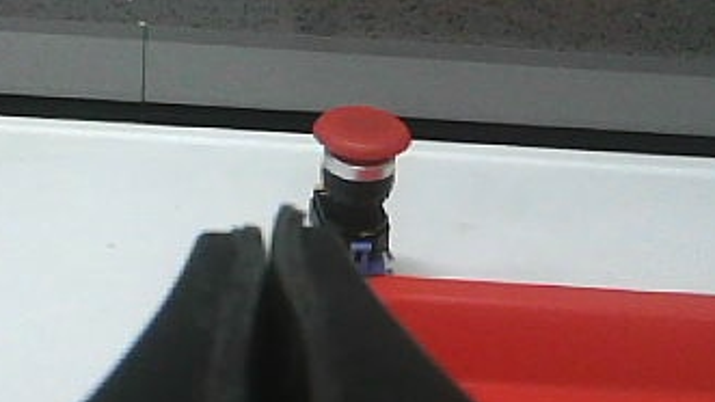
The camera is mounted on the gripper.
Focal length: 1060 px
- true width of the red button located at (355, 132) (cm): 4
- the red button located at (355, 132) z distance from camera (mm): 409
